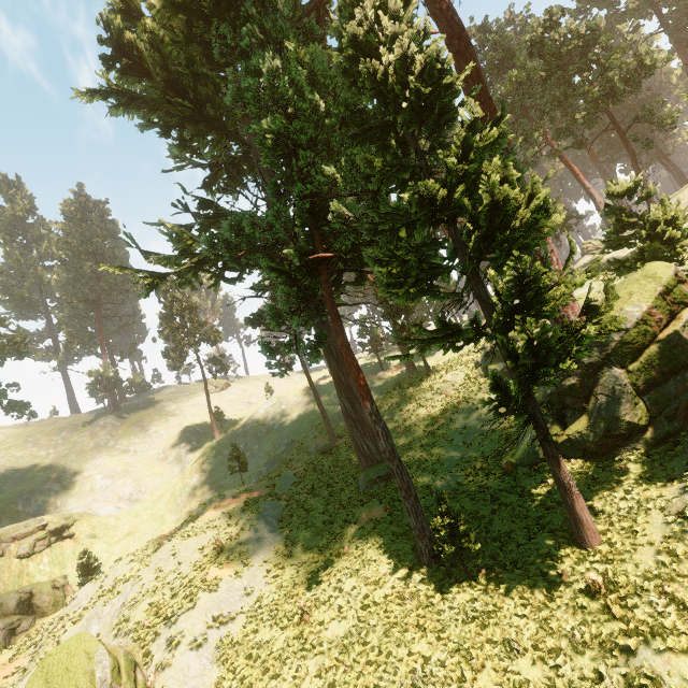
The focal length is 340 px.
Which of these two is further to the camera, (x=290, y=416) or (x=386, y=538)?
(x=290, y=416)

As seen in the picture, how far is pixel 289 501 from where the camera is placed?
24859mm

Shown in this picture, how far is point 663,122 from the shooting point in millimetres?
30344

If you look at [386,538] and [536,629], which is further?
[386,538]

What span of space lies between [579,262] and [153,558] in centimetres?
5905

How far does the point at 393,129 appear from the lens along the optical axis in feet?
49.0

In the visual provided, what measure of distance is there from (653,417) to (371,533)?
13836mm

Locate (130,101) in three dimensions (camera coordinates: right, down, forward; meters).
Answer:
(-14.15, -16.08, 22.81)

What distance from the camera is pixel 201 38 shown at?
2309 centimetres

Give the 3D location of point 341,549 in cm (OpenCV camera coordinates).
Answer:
(-14, 1069, 1786)

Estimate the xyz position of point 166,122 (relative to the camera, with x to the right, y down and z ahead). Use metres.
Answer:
(-12.78, -15.94, 24.70)

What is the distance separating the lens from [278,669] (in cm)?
1276

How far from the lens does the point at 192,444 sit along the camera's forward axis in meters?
49.9

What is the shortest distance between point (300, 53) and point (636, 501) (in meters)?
26.3

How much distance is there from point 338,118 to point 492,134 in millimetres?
7820

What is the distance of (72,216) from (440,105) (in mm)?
96648

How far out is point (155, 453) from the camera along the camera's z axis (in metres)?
51.4

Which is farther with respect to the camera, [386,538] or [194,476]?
[194,476]

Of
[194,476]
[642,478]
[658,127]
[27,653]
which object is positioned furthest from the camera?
[194,476]

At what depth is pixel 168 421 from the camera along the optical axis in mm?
59688

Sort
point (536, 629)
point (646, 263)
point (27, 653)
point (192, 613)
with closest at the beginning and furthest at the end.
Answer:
point (536, 629) → point (192, 613) → point (646, 263) → point (27, 653)

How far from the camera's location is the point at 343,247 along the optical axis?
54.6 ft

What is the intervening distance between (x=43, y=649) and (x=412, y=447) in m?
24.5
